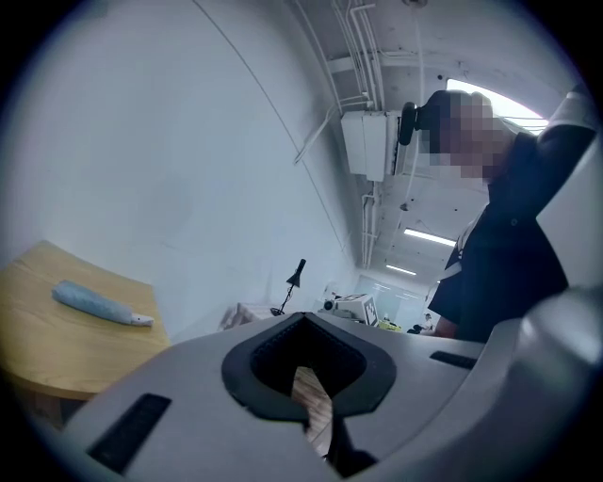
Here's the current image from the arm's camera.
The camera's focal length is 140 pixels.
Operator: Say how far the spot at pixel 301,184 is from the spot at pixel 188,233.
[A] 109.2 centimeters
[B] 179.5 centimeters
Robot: [A]
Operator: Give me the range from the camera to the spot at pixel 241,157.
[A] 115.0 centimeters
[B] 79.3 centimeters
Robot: [B]
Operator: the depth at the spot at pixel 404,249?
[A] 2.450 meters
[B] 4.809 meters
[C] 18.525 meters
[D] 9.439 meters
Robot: [B]
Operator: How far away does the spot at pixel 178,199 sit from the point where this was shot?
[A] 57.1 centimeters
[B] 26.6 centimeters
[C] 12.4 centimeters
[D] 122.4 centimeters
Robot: [A]
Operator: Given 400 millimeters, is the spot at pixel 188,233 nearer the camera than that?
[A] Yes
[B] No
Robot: [B]
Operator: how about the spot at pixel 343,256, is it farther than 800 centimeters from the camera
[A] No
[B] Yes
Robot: [A]
